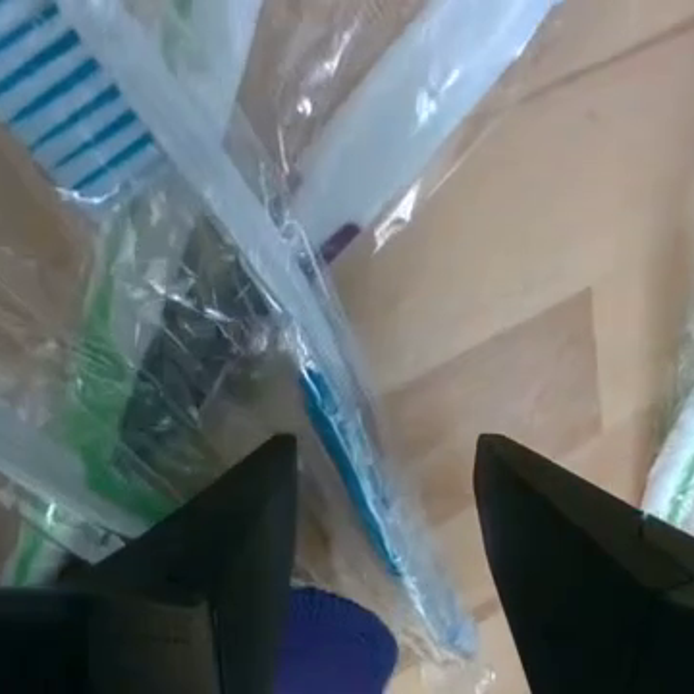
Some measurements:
Is the toothbrush at [405, 108] within 0.029 m of the gripper's line of approach? no
From where this photo was taken, how far away is the toothbrush at [405, 108] (m)? 0.091
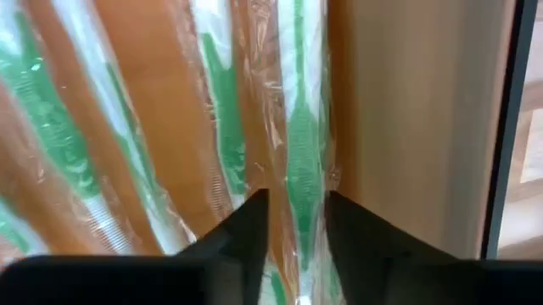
From where this photo was taken, how far away is the green-accented toothbrush at [25, 79] (m)? 0.088
